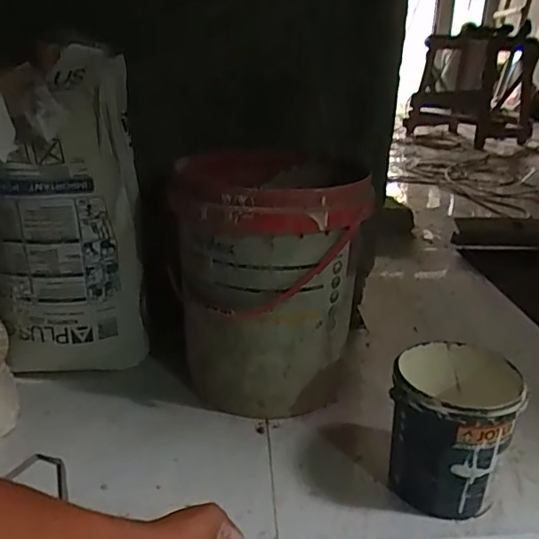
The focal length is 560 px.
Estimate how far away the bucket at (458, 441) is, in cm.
72.8
